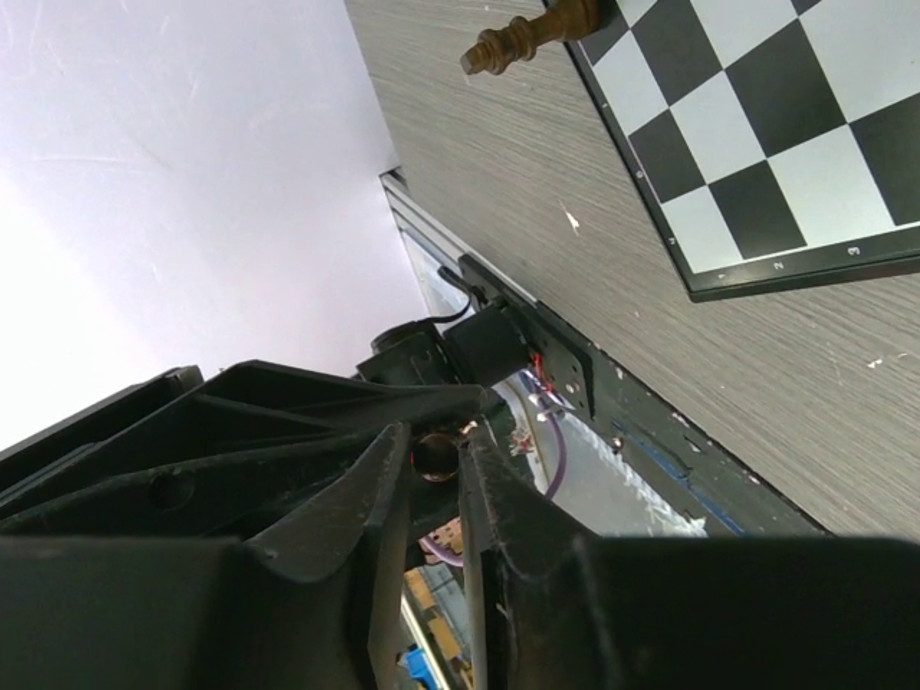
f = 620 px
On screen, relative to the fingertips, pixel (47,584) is lower.
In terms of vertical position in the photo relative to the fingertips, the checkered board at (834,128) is further up.
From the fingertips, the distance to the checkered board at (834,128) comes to 14.0 cm.
